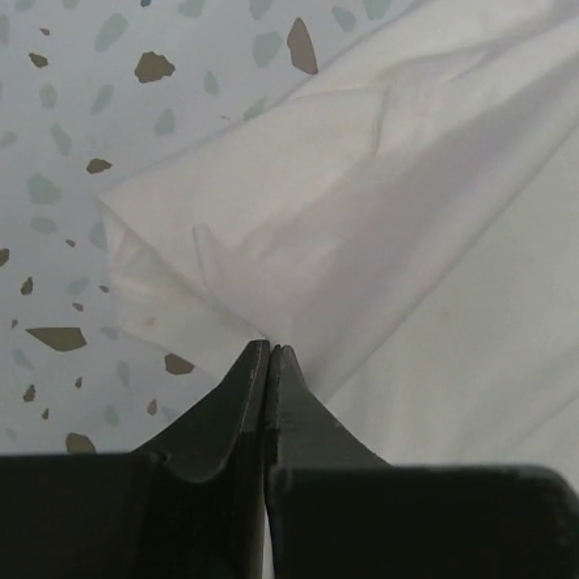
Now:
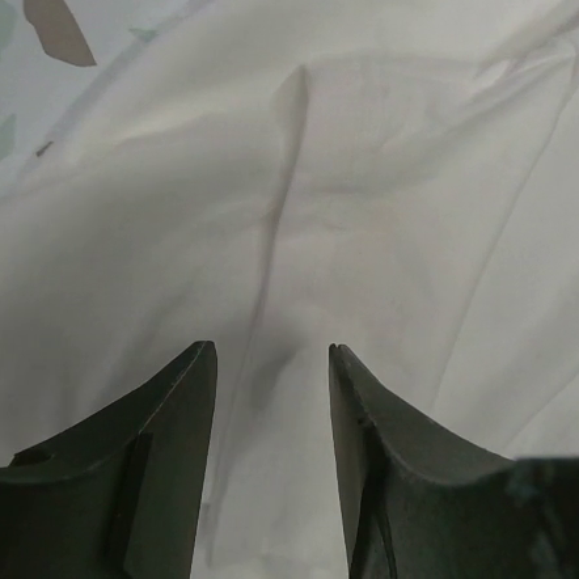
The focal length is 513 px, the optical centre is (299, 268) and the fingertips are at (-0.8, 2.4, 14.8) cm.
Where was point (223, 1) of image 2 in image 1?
[387, 28]
